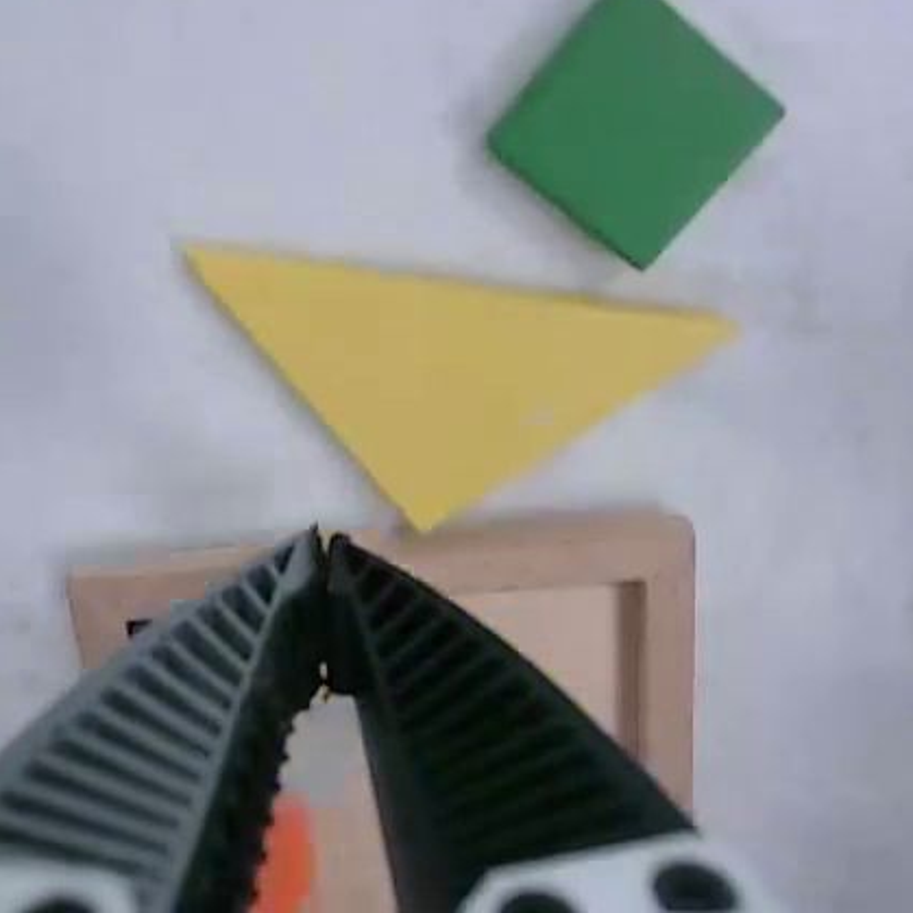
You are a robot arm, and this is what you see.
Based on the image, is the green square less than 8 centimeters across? yes
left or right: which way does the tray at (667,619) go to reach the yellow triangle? left
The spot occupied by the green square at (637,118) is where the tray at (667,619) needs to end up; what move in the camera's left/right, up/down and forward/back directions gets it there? 1.4 centimeters to the left; 8.6 centimeters up; 3.0 centimeters back
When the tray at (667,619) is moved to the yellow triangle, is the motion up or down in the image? up
